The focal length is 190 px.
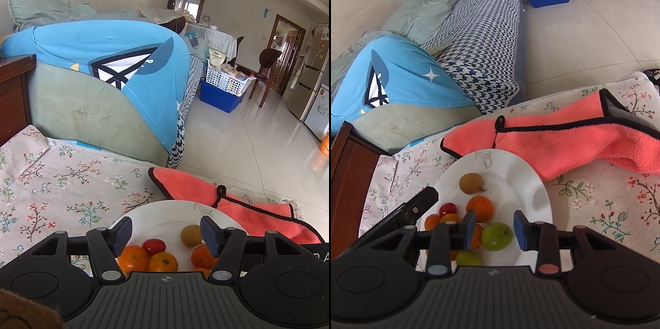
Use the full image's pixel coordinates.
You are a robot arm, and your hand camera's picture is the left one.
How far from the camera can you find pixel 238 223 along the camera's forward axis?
0.240 m

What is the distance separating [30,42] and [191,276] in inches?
16.86

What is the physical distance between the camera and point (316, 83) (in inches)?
74.87

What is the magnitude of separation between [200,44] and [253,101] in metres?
1.204

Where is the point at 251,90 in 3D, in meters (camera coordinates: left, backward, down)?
(-1.249, -2.401, -1.097)

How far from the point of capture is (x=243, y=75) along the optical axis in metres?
1.435

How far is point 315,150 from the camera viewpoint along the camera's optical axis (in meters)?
1.580

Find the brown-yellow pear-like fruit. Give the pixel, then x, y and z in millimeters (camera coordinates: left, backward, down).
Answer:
(190, 235), at (-32, -219, 87)

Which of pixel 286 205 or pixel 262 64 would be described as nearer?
pixel 286 205

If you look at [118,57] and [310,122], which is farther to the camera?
[310,122]

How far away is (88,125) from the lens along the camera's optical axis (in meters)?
0.332

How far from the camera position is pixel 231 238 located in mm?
90

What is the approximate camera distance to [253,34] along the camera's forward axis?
323.2 centimetres

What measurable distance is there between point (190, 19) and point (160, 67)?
6.410 ft

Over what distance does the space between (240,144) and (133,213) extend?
110.5 cm

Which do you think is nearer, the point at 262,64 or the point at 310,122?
the point at 262,64

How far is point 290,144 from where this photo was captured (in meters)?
1.447

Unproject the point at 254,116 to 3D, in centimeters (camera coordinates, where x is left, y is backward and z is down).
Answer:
(-91.6, -175.4, -50.9)
